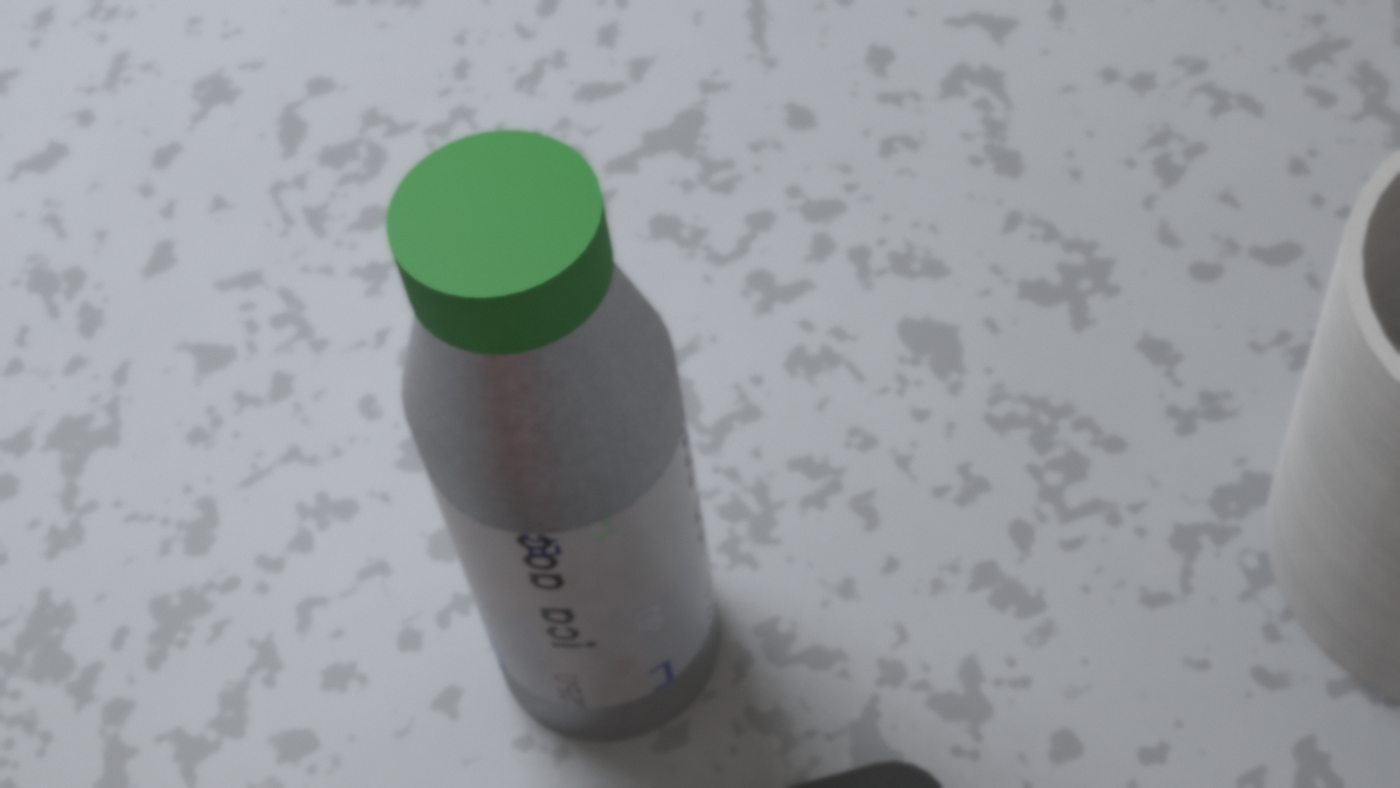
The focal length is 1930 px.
**Question:** How far is the point at x=529, y=441 to the bottle @ x=554, y=436 in centimeters?
**Answer:** 0.4

**Question:** Which sits further from the lens, the point at x=529, y=441 or the point at x=428, y=493?
**Answer:** point at x=428, y=493

**Question:** Range to the bottle @ x=554, y=436 in centimeters?
**Answer:** 27.8

